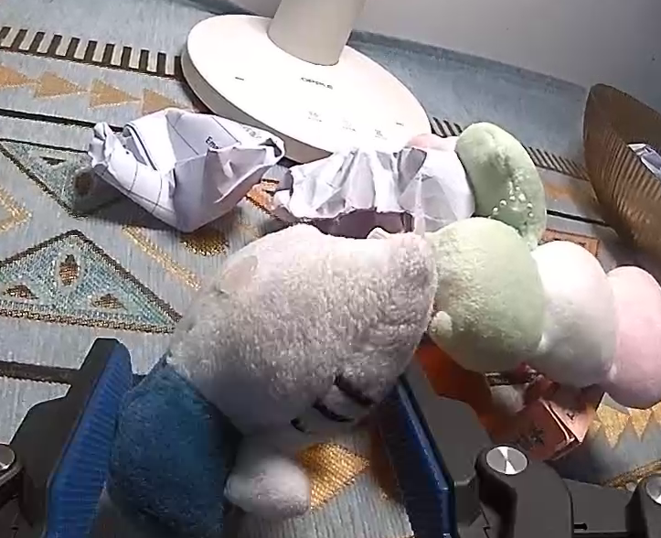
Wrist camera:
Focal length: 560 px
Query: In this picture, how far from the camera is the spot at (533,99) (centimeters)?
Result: Roughly 50.5 centimeters from the viewpoint.
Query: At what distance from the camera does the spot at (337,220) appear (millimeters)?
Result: The spot at (337,220) sits about 199 millimeters away.
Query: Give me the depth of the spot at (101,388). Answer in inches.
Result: Depth: 3.7 inches.
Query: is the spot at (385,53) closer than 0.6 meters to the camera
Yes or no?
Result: Yes.
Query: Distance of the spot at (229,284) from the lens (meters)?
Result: Depth: 0.097 meters.
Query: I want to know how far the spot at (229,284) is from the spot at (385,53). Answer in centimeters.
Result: 39.2 centimeters or so.
